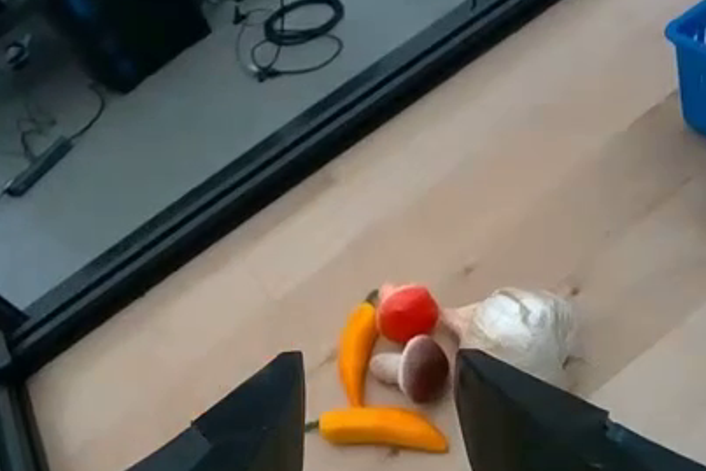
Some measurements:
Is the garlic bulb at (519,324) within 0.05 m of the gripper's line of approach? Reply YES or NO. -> NO
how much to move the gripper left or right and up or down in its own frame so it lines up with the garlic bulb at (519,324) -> 6.3 cm to the right / 3.2 cm down
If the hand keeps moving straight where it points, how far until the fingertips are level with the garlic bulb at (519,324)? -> 9.8 cm
